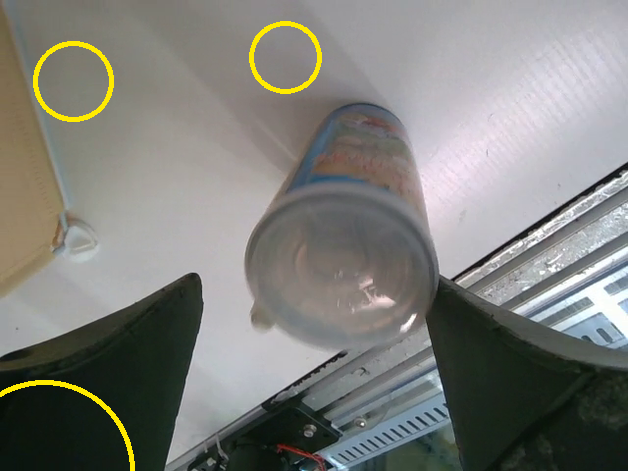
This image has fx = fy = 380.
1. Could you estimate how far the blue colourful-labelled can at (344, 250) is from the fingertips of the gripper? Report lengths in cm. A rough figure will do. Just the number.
3
